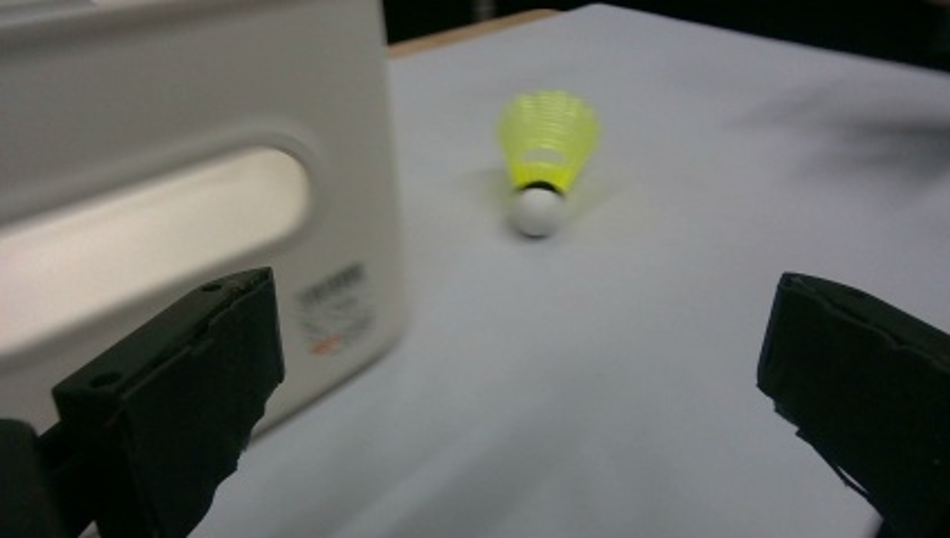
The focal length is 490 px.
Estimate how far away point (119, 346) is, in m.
0.065
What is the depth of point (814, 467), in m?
0.175
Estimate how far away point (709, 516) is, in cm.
16.2
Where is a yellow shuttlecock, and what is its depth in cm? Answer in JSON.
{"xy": [550, 128], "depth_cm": 28.1}
